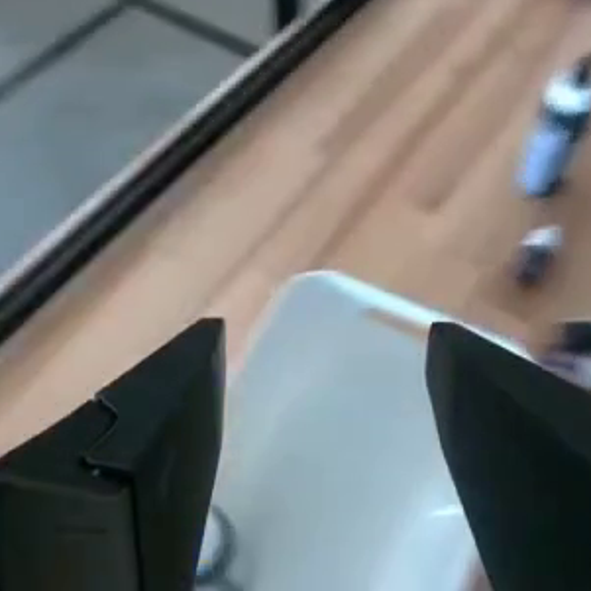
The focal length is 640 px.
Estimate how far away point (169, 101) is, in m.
1.92
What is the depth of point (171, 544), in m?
0.07
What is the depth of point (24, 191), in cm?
173.1
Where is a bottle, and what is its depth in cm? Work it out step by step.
Pixel: (574, 91)
Opposite edges: (540, 113), (585, 134)
Size in pixels = sqrt((585 - 540)^2 + (134 - 113)^2) = 50 px
Real size: about 3.3 cm
Depth = focal length * real size / size in pixels = 640 * 3.3 / 50 = 42.2 cm
